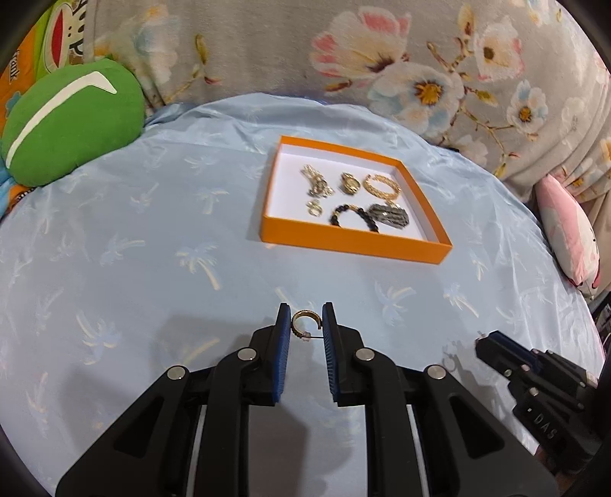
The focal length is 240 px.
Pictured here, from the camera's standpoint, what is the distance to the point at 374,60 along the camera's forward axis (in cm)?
33.4

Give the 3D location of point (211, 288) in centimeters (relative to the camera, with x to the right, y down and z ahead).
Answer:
(-7.4, 3.2, 17.3)

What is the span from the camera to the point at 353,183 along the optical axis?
1.001 ft

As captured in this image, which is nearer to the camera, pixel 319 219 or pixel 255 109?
pixel 319 219

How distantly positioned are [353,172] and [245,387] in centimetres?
34.4

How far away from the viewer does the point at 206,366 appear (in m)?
0.130

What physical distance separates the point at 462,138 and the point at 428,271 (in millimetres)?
467

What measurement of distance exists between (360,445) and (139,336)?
16.9 centimetres

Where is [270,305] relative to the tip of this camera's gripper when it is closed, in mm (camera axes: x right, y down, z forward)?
(-27, 9, 44)

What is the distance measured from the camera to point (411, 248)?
8.94 inches

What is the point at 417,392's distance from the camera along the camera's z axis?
0.199 ft

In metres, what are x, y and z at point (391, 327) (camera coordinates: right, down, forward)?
(0.072, 0.066, 0.180)

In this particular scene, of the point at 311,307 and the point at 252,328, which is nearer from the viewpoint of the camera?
the point at 252,328

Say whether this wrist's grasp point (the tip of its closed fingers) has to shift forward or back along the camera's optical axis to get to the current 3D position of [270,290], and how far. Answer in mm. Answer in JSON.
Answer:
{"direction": "forward", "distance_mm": 54}

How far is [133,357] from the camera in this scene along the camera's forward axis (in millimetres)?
117

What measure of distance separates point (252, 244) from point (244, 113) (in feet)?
0.991

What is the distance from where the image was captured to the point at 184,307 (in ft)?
0.510

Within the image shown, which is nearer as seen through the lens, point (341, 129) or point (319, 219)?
point (319, 219)

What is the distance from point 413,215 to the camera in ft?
1.003

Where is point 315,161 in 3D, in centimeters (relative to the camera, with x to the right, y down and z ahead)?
(1.5, -13.8, 35.5)

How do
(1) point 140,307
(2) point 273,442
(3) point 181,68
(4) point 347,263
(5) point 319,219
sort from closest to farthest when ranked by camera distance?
(2) point 273,442, (1) point 140,307, (4) point 347,263, (5) point 319,219, (3) point 181,68

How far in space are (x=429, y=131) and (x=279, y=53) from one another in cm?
38.5

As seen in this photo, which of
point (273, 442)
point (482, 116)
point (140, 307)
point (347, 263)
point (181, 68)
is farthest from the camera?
point (482, 116)

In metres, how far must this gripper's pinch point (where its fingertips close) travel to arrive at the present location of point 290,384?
0.055

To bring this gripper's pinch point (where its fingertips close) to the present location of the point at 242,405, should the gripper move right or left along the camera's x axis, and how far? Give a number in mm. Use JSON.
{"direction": "left", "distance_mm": 18}

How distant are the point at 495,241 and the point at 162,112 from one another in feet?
2.339

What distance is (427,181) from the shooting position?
384 mm
